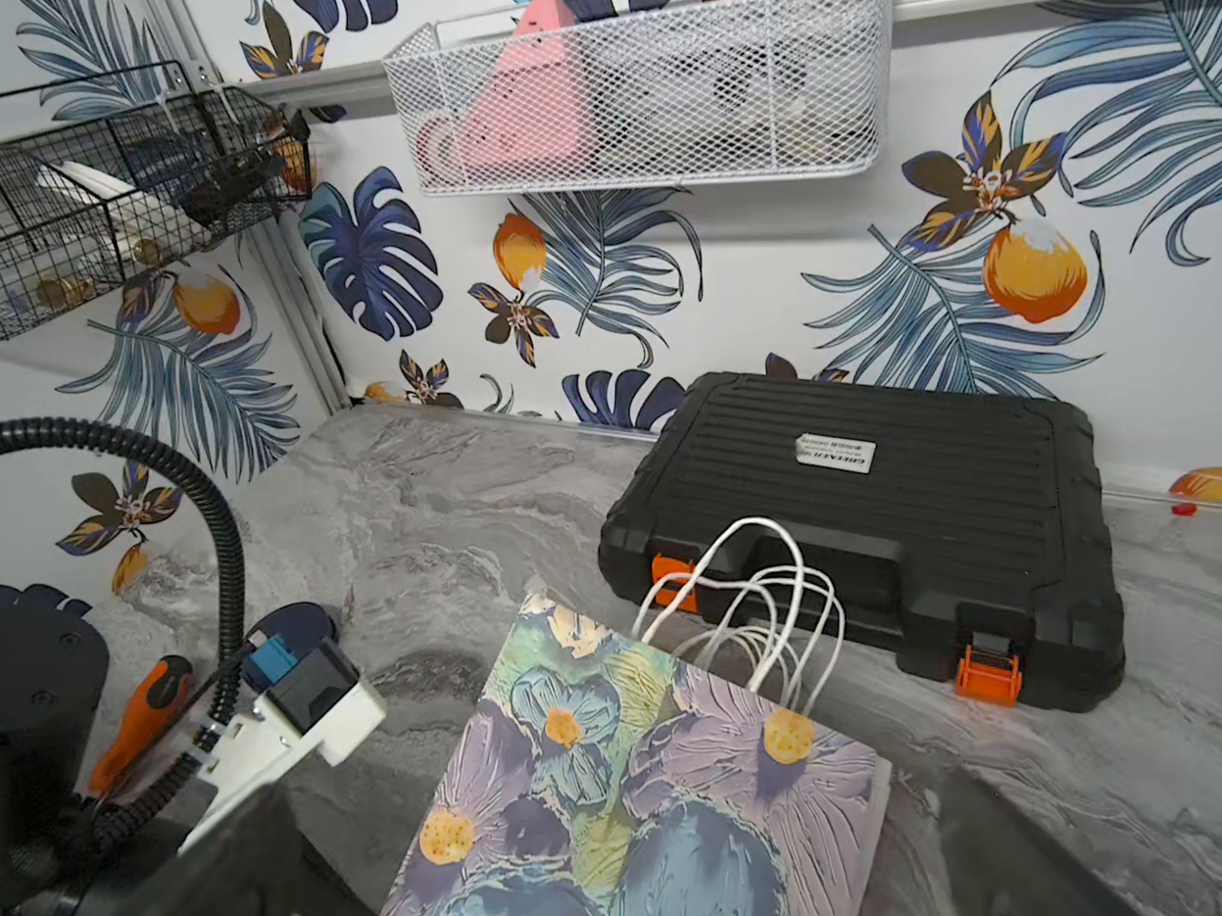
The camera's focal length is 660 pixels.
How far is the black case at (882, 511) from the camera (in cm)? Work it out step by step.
Physical span ~ 37.1 cm
Endpoints: (650, 451), (1112, 571)
Apparent span = sqrt((1112 - 650)**2 + (571 - 451)**2) = 477 px
Depth = focal length * physical span / apparent span = 660 * 37.1 / 477 = 51.3 cm
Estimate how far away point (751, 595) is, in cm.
51.7
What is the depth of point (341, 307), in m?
0.94
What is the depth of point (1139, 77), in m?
0.48
